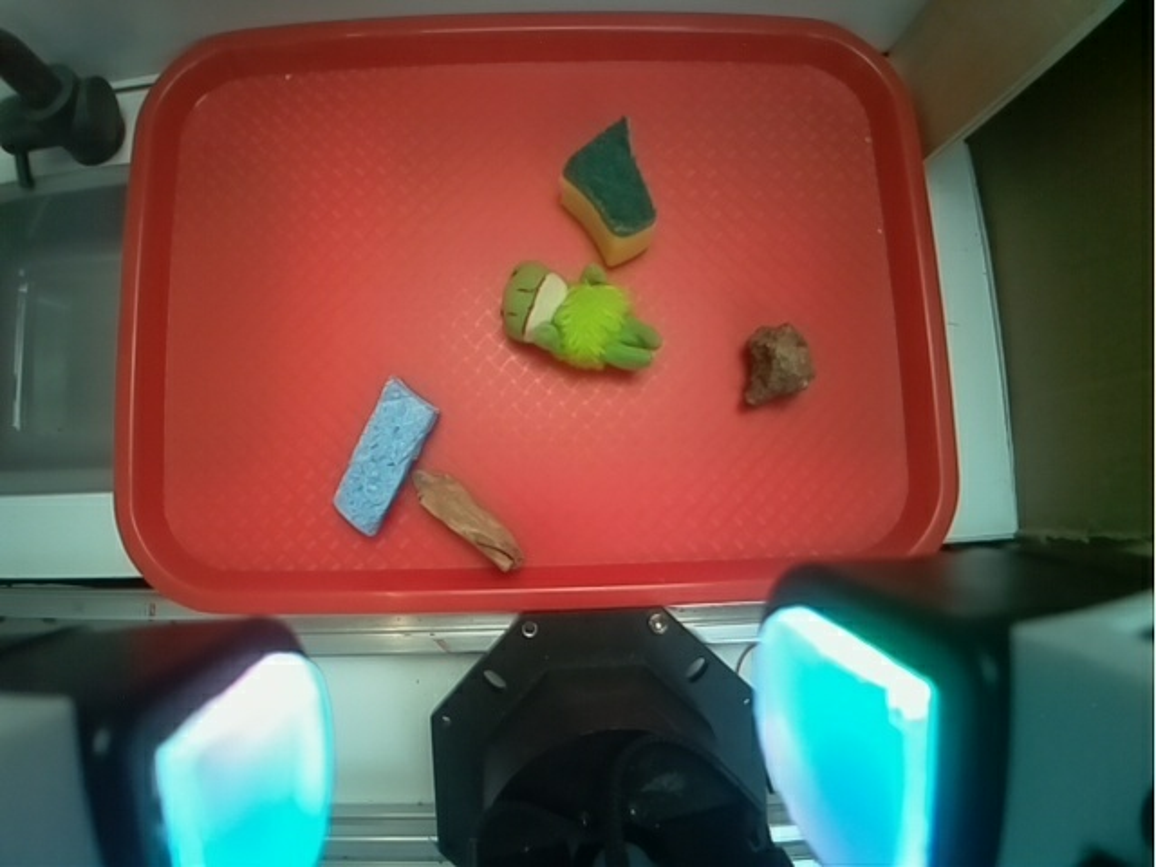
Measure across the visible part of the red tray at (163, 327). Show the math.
Physical size: about 41.4 cm
Edge pixels: (122, 320), (940, 306)
Size in pixels = sqrt((940 - 122)^2 + (320 - 306)^2) = 818 px
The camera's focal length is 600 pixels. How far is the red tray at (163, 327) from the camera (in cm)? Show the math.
Depth = focal length * physical size / size in pixels = 600 * 41.4 / 818 = 30.4 cm
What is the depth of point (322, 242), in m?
0.30
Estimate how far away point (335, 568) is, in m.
0.29
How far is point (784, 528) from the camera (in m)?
0.29
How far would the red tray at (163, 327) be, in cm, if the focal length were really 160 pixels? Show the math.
Depth = focal length * physical size / size in pixels = 160 * 41.4 / 818 = 8.1 cm
